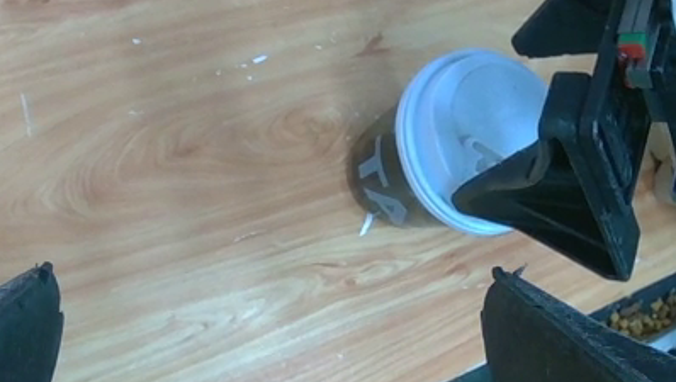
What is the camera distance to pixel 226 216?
39.5 centimetres

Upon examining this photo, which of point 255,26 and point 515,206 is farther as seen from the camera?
point 255,26

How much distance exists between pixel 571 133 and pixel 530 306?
10.7 cm

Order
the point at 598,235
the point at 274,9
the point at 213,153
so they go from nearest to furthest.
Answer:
the point at 598,235 → the point at 213,153 → the point at 274,9

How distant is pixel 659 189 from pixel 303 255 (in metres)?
0.27

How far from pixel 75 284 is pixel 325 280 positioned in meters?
0.14

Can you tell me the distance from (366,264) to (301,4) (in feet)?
0.52

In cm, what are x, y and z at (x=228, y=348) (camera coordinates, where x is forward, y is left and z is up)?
(38.3, 5.8, -8.3)

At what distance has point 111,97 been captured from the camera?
0.38 meters

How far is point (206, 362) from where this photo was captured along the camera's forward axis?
1.236ft

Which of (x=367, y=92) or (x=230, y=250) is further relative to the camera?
(x=367, y=92)

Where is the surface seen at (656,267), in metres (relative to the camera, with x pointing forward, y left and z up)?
(0.518, -0.216, -0.052)

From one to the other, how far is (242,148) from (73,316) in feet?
0.42

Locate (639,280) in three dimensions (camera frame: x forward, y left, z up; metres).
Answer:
(0.509, -0.201, -0.061)

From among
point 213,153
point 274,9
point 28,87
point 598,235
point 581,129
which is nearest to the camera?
point 581,129

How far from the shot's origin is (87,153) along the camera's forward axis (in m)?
0.37

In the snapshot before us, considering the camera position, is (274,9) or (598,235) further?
(274,9)

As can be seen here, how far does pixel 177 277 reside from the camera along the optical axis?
0.38 m

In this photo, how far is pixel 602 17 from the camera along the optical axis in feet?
1.07

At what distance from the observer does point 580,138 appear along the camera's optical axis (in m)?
0.22

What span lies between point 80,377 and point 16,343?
0.25 meters

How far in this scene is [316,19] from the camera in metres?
0.44

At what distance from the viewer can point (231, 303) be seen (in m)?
0.39
